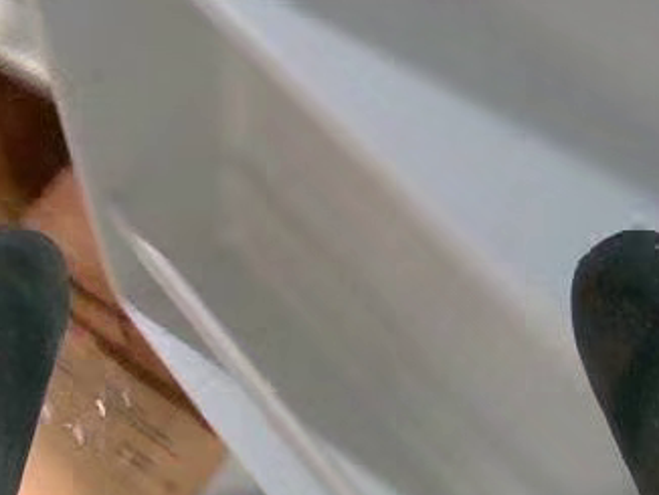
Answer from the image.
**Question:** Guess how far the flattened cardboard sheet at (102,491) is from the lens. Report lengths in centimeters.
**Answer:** 76.0 centimeters

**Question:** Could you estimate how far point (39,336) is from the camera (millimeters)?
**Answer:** 85 millimeters

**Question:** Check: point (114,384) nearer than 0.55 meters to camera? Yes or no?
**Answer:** No

